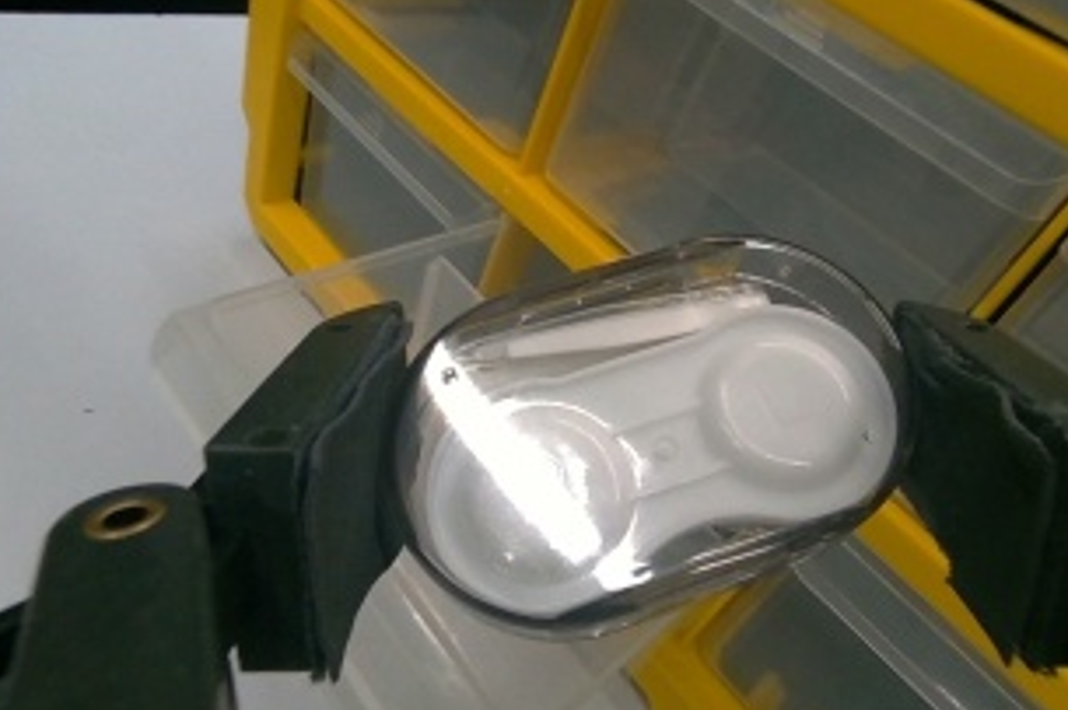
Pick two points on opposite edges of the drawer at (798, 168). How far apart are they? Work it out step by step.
Real size ≈ 11.1 cm
Edges: (593, 46), (986, 281)
Apparent size = √((986 - 593)² + (281 - 46)²) = 458 px
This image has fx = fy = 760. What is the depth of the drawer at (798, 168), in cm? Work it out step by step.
Distance = focal length · real size / apparent size = 760 · 11.1 / 458 = 18.4 cm
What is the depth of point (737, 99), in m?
0.18
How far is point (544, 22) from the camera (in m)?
0.21
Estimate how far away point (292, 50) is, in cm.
28.3
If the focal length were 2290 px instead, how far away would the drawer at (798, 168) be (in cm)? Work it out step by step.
Distance = focal length · real size / apparent size = 2290 · 11.1 / 458 = 55.5 cm
